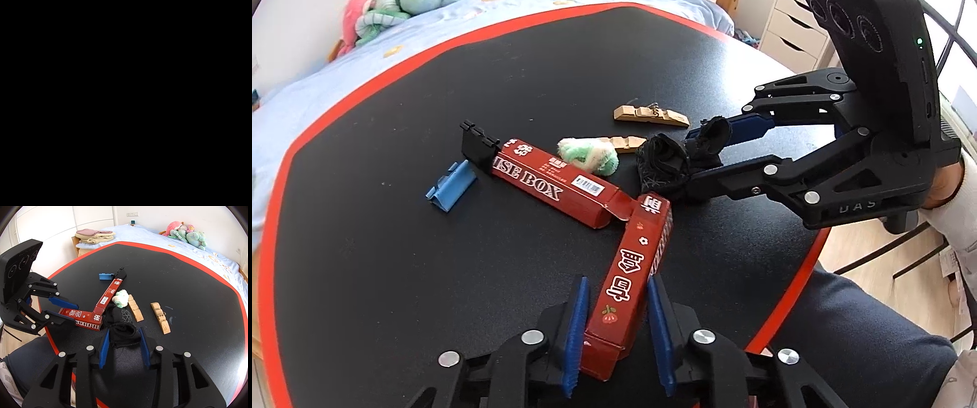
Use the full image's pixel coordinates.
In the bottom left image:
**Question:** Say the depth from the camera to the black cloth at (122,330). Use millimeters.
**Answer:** Approximately 109 mm

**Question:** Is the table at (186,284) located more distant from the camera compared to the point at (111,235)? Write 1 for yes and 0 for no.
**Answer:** 0

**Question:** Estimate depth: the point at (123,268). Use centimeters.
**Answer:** Approximately 21.4 cm

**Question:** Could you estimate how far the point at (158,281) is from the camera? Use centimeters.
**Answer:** Approximately 20.5 cm

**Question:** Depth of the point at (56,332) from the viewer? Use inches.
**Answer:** Approximately 5.4 in

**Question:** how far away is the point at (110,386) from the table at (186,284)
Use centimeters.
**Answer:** Approximately 25.6 cm

